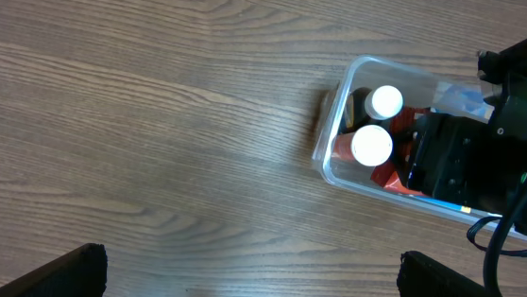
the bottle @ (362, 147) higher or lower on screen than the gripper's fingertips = higher
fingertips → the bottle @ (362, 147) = 19.3 centimeters
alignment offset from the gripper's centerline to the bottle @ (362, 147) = right 9.4 centimeters, then down 3.8 centimeters
